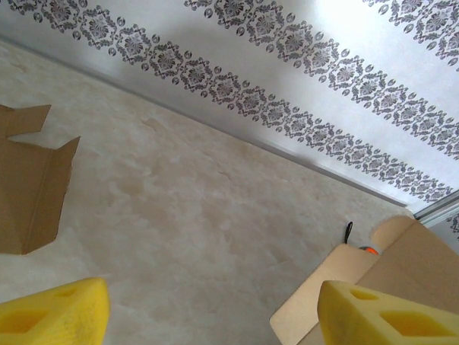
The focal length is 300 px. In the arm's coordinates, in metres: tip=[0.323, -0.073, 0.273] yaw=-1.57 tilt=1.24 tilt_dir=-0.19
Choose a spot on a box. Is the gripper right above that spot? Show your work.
Box: pixel (21, 179)
Spot straight below the gripper: below the picture
Error right in the picture ~ -0.120 m
Error up in the picture ~ 0.204 m
Picture right, in the arm's axes = (cos(yaw), sin(yaw)) = (cos(-1.57), sin(-1.57)) = (0.001, -1.000)
Picture up, in the arm's axes = (-sin(yaw), cos(yaw)) = (1.000, 0.001)
Move = error right * picture right + error up * picture up = -0.120 * (0.001, -1.000) + 0.204 * (1.000, 0.001) = (0.204, 0.120) m
Target = tip + move = (0.323, -0.073) + (0.204, 0.120) = (0.527, 0.047) m
Distance to move = sqrt(0.204**2 + 0.120**2) = 0.237 m
Lined up (within 0.02 m)? 0.237 >= 0.02, so no
